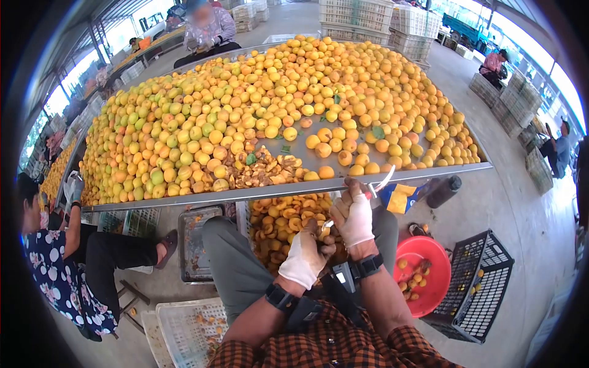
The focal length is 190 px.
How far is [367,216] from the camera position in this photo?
0.340 meters

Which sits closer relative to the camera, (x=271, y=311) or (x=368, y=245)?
(x=271, y=311)

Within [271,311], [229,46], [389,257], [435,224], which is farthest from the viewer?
[229,46]

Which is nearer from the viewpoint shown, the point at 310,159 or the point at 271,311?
the point at 271,311

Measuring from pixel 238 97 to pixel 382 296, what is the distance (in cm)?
73.8

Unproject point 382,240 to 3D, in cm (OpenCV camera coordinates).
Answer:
(19.1, 14.0, 42.7)

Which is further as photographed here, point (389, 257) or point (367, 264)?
point (389, 257)

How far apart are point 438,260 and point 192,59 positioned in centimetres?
235.8

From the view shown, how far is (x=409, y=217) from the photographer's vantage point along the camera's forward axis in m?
0.887

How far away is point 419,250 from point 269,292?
0.806 metres

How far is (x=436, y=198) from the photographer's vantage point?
2.809 feet

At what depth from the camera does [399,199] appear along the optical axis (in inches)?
33.08

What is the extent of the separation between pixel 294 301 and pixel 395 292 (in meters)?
0.180

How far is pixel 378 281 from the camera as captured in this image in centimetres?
28.8

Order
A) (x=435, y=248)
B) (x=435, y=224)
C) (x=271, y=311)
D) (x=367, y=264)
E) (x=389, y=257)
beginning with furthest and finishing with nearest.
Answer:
(x=435, y=224) > (x=435, y=248) > (x=389, y=257) > (x=367, y=264) > (x=271, y=311)

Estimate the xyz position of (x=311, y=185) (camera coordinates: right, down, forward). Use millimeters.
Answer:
(14, 5, 439)

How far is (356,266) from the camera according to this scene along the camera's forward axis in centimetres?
32.5

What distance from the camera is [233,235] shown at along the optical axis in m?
0.456

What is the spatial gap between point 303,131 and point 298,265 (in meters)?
0.461

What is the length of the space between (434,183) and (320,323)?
2.742 feet

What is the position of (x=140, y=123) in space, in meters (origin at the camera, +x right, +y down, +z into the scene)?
(-0.592, -0.216, 0.452)

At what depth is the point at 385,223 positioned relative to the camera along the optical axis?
1.466 ft

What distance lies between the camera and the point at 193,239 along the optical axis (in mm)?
835
